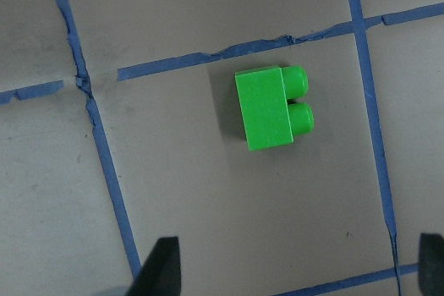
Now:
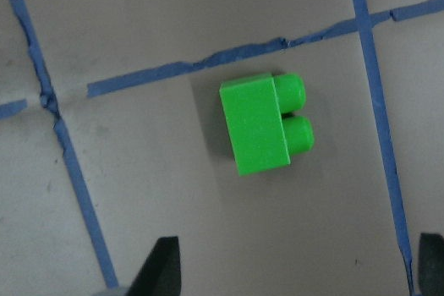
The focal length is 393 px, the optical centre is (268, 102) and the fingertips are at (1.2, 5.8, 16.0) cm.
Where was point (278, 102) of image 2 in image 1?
[285, 89]
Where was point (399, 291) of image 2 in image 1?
[385, 262]
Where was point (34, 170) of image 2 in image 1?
[66, 143]
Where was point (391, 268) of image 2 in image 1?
[378, 241]
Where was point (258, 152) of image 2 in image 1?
[266, 131]
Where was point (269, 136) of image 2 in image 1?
[275, 118]
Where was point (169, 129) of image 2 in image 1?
[187, 111]
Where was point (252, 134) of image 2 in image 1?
[261, 115]
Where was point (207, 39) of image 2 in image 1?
[223, 34]
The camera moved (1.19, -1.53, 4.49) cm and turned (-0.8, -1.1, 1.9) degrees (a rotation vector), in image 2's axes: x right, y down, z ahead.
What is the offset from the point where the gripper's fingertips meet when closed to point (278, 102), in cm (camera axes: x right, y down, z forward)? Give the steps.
In image 1: (285, 89)
Lens distortion: small
Without the rotation = (285, 89) rotated by (0.8, 1.1, -1.9) degrees = (292, 83)
Disparity in y = 83 - 102 = -19 px
Pixels from centre = 83 - 102 = -19 px
Depth = (focal length × move down - pixels from centre × move ahead) / disparity = (393 × (-1.53) - (-19) × 4.49) / (-19) = (-601.29 - (-85.31)) / (-19) = -515.98 / (-19) = 27.2 cm
Right of the camera = (x - centre x) × depth / focal length = (278 - 268) × 27.2 / 393 = 0.7 cm
Down from the camera = (y - centre y) × depth / focal length = (102 - 102) × 27.2 / 393 = 0.0 cm
From the fingertips = (right, down, depth) - fingertips = (0.7, 0.0, 27.2) - (1.2, 5.8, 16.0) = (-0.5, -5.8, 11.2) cm
Between the fingers? no
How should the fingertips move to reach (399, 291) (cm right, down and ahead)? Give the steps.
In image 1: (385, 262)
Lens distortion: small
Without the rotation = (385, 262) rotated by (0.8, 1.1, -1.9) degrees = (398, 252)
Disparity in y = 252 - 291 = -39 px
Pixels from centre = 252 - 102 = 150 px
Depth = (focal length × move down - pixels from centre × move ahead) / disparity = (393 × (-1.53) - 150 × 4.49) / (-39) = (-601.29 - 673.5) / (-39) = -1274.79 / (-39) = 32.7 cm
Right of the camera = (x - centre x) × depth / focal length = (399 - 268) × 32.7 / 393 = 10.9 cm
Down from the camera = (y - centre y) × depth / focal length = (291 - 102) × 32.7 / 393 = 15.7 cm
From the fingertips = (right, down, depth) - fingertips = (10.9, 15.7, 32.7) - (1.2, 5.8, 16.0) = (9.7, 9.9, 16.7) cm
Between the fingers? no
